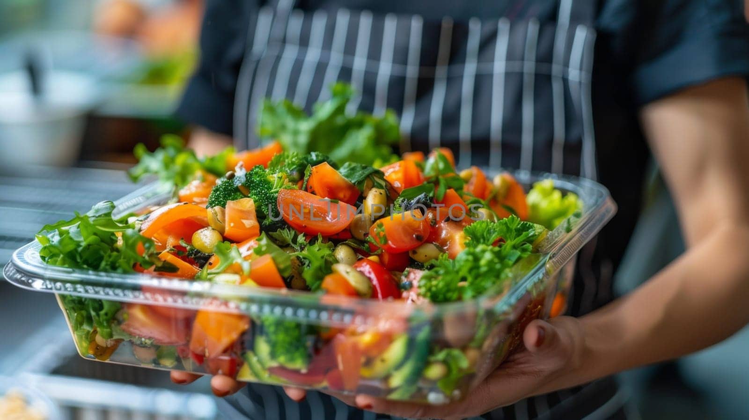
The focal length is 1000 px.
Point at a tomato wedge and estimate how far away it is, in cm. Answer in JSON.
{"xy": [314, 212], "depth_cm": 49.5}
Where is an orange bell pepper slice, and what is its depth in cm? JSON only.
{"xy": [173, 216], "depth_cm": 50.3}
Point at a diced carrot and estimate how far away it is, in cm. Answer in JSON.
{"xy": [255, 156], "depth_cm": 59.5}
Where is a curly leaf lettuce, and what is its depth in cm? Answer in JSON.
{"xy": [550, 204], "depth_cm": 61.1}
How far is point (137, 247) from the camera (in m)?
0.47
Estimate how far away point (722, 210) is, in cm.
60.7
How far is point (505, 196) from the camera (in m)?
0.59
